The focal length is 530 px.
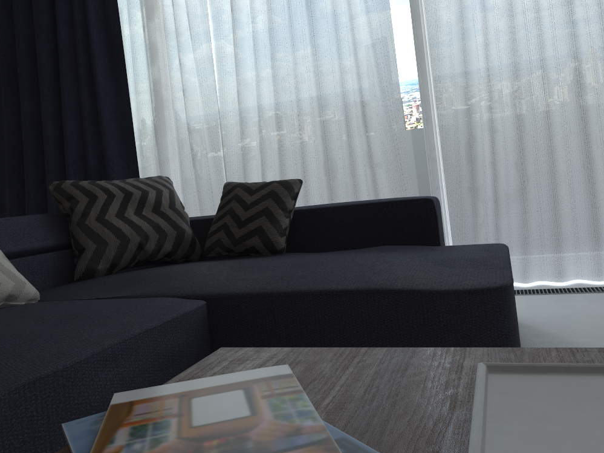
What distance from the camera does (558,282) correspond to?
2.67m

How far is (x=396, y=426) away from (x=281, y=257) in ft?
5.04

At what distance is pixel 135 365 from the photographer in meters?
1.26

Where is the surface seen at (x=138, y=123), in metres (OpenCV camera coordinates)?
(-1.06, -0.67, 3.42)

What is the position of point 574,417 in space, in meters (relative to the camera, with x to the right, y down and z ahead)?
(0.25, 0.17, 0.50)

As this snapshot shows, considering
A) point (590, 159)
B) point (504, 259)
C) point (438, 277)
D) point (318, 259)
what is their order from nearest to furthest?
1. point (438, 277)
2. point (504, 259)
3. point (318, 259)
4. point (590, 159)

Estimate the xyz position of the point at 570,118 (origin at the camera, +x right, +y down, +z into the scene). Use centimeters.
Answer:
(130, -52, 254)

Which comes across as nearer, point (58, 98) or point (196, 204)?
point (196, 204)

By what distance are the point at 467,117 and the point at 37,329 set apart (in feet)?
7.01

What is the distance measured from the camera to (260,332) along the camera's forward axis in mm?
1588

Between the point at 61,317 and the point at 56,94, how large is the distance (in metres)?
2.64

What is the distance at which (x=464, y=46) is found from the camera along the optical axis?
8.54 ft

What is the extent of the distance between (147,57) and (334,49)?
121 centimetres

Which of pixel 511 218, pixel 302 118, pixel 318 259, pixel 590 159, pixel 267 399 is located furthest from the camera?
pixel 302 118

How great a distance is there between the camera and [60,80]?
3.48 metres

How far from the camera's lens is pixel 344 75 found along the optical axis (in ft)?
9.60

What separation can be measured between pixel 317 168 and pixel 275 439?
2634mm

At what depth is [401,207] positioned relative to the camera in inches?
88.6

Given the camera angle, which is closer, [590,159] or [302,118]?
[590,159]

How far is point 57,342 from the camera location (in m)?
1.20

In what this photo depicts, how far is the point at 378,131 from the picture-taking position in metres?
2.92

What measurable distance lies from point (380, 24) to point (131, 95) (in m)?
1.69

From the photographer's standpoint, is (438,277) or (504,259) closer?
(438,277)
